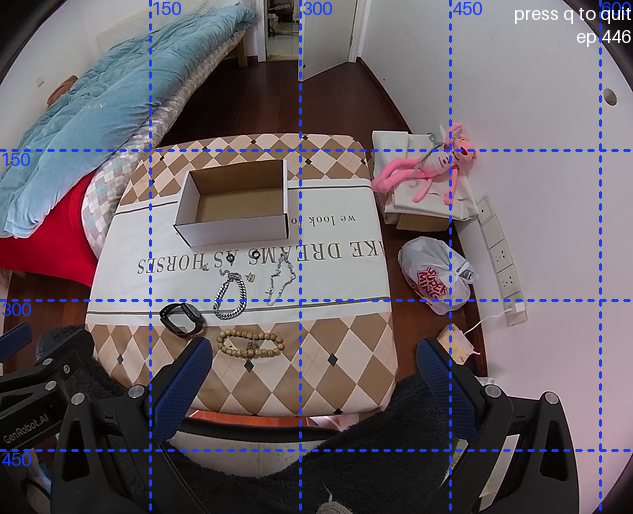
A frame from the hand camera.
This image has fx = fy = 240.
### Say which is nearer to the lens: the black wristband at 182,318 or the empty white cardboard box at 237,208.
the black wristband

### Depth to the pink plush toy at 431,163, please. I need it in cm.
78.7 cm

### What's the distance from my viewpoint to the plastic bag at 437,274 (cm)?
70.2 cm

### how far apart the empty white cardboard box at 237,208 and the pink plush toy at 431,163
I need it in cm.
74.6 cm

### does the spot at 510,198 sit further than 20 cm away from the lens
yes

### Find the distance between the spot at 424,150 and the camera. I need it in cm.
87.4 cm

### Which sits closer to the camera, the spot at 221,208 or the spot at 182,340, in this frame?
the spot at 182,340

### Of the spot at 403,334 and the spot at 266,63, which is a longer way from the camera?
the spot at 266,63

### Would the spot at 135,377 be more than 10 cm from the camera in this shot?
yes

